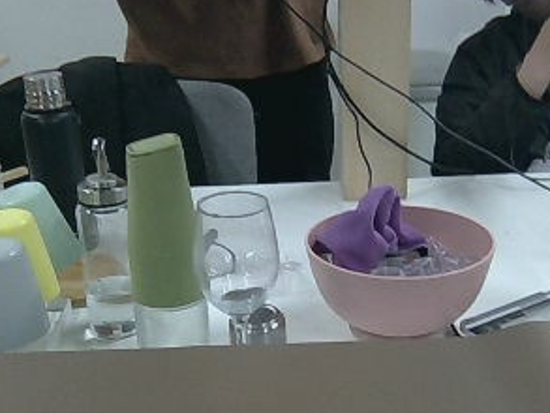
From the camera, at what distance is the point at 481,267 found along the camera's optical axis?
2.777ft

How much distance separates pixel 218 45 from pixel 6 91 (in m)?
0.386

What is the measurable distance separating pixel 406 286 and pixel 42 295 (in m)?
0.345

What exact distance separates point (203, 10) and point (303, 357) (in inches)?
39.25

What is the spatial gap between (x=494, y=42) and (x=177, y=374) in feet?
3.940

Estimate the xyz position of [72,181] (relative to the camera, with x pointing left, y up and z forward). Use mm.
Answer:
(253, 31, 1102)

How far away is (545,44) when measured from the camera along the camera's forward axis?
1383 mm

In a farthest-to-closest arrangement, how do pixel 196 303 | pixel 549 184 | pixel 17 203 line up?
pixel 549 184 → pixel 17 203 → pixel 196 303

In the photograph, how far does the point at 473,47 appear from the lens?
5.534ft

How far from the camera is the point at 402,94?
45.82 inches

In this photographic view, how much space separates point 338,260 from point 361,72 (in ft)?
1.377

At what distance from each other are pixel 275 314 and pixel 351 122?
469mm

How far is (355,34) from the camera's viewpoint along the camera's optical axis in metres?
1.210

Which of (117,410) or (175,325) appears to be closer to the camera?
(117,410)

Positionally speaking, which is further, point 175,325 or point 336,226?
point 336,226

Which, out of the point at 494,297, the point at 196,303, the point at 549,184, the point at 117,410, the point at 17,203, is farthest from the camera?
the point at 549,184

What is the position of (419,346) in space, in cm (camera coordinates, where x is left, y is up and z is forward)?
(-11.4, -11.1, 68.4)

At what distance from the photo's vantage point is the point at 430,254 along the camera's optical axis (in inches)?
36.62

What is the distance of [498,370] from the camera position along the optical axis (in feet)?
2.122

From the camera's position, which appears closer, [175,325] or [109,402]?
[109,402]

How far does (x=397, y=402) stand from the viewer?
0.612 m

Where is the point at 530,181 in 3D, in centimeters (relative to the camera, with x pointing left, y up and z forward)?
(-39.2, 3.8, 135.1)

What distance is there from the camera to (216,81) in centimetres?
159.8
